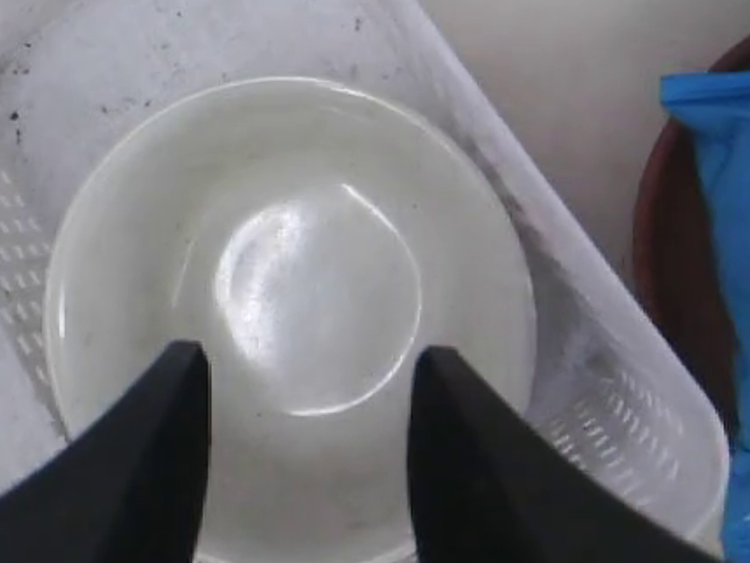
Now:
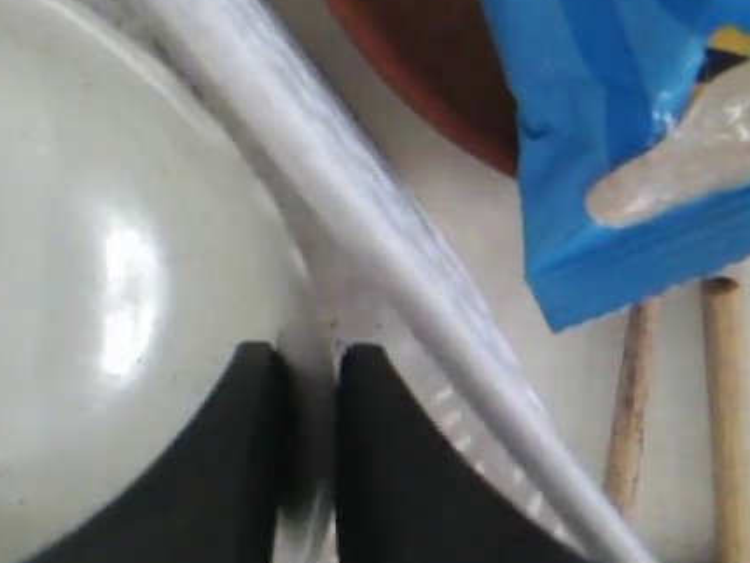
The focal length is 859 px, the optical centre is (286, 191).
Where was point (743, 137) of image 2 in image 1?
out of view
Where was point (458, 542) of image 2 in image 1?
on the gripper
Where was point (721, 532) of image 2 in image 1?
out of view
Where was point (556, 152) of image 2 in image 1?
out of view
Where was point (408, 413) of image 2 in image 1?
on the gripper
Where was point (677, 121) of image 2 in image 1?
out of view
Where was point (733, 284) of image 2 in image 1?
out of view
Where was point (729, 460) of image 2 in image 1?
out of view
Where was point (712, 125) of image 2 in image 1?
out of view
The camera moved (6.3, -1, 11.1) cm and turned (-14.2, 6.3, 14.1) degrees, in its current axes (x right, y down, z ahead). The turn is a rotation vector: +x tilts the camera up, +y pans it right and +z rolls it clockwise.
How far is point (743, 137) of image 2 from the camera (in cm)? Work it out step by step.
Match in image 1: out of view, so can't triangulate
Depth ≈ 11.4 cm
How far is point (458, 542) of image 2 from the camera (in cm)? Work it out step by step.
Match in image 1: it moves with the camera, so can't triangulate
Depth ≈ 7.1 cm
